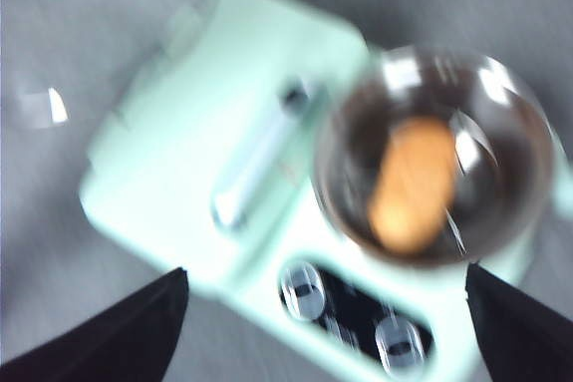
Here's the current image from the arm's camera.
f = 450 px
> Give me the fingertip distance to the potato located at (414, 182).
It's 17.9 cm.
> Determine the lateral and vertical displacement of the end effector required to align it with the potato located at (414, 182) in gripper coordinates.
It's 5.6 cm right and 3.9 cm down.
